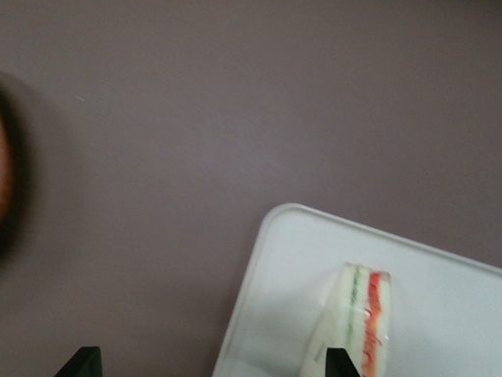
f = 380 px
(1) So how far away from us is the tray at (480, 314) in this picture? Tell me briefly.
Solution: Close to 15.6 inches.
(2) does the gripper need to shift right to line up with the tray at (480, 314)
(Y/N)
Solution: Y
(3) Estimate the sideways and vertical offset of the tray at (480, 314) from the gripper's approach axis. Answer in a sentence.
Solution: You'd move 10.2 inches to the right and 2.9 inches down.
